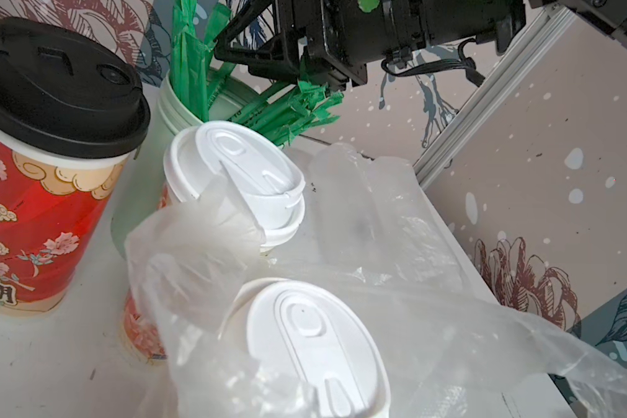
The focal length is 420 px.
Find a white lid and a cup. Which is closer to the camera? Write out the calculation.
White lid: at (211, 149), depth ≈ 23.4 cm
Cup: at (59, 107), depth ≈ 19.2 cm
Compare the depths: 19.2 < 23.4
Closer to the camera: cup
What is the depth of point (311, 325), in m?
0.177
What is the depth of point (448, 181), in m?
0.934
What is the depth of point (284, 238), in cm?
24.0
